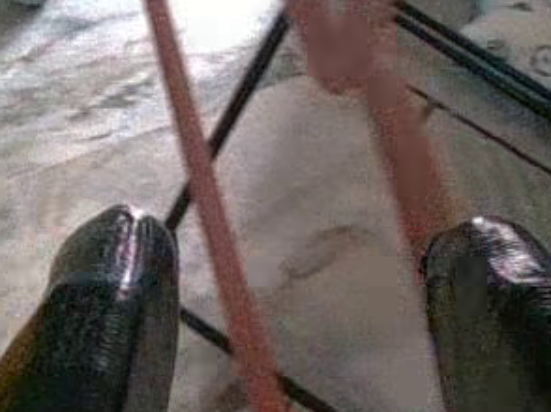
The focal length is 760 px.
Depth reading at the surface at <162, 326> (inches)? A rough figure will do. Digits only. 3
Depth reading at the surface at <317, 356> (inches)? A rough figure will do. Digits only. 35
Depth reading at the surface at <34, 32> (inches)? A rough figure will do. Digits only. 41
Depth reading at the surface at <53, 0> (inches)? A rough figure will do. Digits only. 43
Depth reading at the surface at <458, 298> (inches)? A rough figure will do. Digits only. 3
Depth reading at the surface at <199, 362> (inches)? A rough figure will do. Digits only. 33
Please estimate how far the surface at <53, 0> lies from the surface at <317, 356>. Answer in inches. A rough figure will do. Digits only. 25
